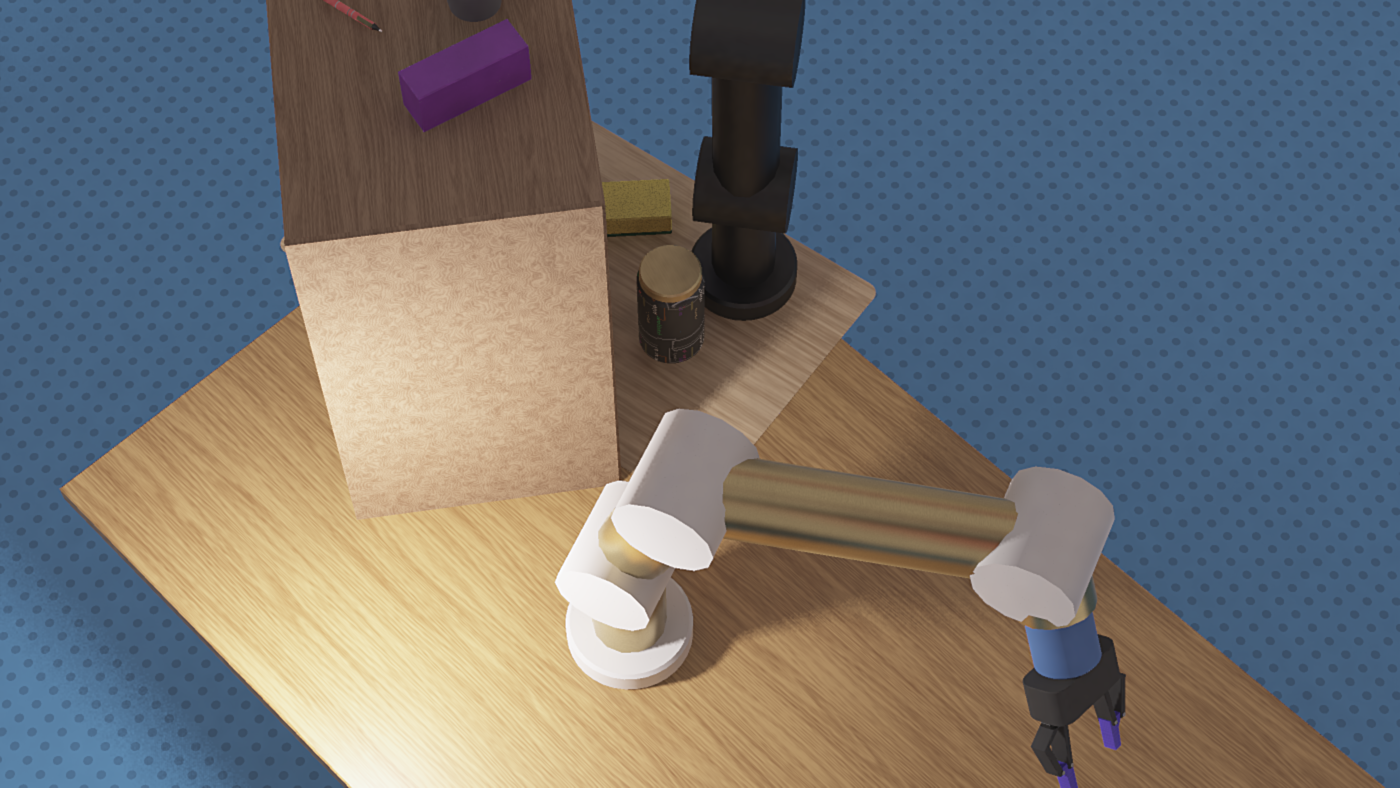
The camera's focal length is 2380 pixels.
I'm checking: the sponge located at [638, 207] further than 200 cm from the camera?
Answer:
Yep.
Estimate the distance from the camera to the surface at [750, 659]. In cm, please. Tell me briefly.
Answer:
Its depth is about 266 cm.
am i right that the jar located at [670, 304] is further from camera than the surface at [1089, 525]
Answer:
Yep.
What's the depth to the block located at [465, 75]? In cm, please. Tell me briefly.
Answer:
Close to 232 cm.
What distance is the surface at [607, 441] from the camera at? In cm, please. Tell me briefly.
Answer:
Its depth is about 269 cm.
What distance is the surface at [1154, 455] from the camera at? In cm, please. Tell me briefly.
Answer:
It's roughly 356 cm from the lens.
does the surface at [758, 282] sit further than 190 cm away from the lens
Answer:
Yep.
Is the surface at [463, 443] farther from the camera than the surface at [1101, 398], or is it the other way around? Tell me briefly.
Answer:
The surface at [1101, 398], I'd say.
